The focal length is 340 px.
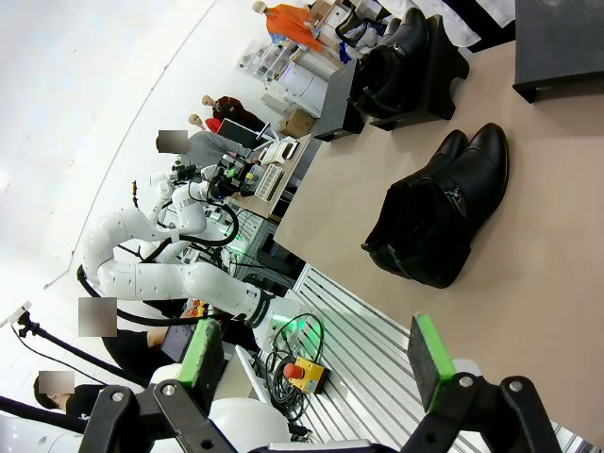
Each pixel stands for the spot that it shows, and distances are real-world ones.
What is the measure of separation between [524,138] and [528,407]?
480mm

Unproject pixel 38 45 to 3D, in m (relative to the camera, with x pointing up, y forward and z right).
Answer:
(3.083, 3.758, -4.346)

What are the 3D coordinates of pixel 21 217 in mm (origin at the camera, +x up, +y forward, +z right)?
(253, 4163, -4520)

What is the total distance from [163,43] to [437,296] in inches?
218.98

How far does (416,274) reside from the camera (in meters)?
0.442

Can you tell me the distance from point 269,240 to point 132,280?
4.493 feet

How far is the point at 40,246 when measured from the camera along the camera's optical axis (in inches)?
170.89

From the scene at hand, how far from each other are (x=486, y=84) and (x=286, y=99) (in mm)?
4754

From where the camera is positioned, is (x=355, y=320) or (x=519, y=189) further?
(x=355, y=320)

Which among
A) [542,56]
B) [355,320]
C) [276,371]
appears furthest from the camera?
[276,371]

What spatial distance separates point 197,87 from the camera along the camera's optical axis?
15.710ft

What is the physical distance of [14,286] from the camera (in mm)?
3616

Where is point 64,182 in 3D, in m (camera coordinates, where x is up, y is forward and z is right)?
(0.786, 4.372, -3.692)

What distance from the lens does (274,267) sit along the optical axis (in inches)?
89.62

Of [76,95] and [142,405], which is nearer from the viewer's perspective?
[142,405]

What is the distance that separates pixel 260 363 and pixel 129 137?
184.11 inches

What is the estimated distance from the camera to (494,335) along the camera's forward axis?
351 mm

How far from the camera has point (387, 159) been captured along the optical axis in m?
0.777

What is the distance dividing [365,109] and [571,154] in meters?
0.464

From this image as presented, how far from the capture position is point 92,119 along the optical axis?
4.360 meters

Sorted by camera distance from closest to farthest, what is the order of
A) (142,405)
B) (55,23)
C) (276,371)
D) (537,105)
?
(142,405)
(537,105)
(276,371)
(55,23)

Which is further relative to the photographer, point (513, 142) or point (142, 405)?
point (513, 142)

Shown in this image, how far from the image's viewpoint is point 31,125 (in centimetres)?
401.3
